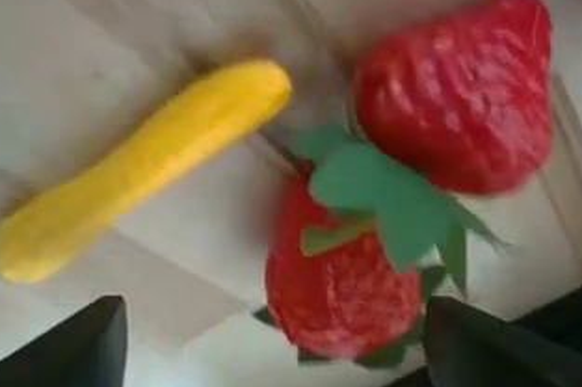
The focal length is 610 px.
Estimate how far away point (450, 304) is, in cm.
10.4
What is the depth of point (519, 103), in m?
0.10
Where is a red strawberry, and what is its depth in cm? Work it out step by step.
Position in the image: (450, 84)
Edges: (356, 93), (547, 93)
Size in pixels = 547 - 356 = 191 px
Real size ≈ 3.1 cm
Depth = focal length × real size / size in pixels = 610 × 3.1 / 191 = 9.9 cm
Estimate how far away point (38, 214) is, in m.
0.11
